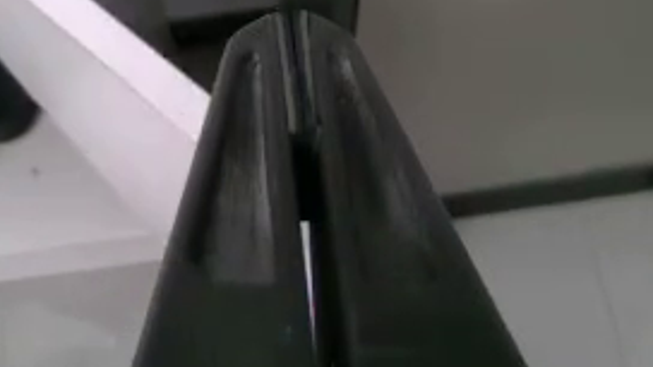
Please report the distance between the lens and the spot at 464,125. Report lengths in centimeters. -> Approximately 65.8 cm
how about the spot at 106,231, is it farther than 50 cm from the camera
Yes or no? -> Yes
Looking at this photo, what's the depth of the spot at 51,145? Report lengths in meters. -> Approximately 0.913 m
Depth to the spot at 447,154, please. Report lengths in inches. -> Approximately 28.7 in
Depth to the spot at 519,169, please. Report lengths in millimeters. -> Approximately 820 mm
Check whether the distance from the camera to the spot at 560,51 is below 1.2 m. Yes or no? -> Yes
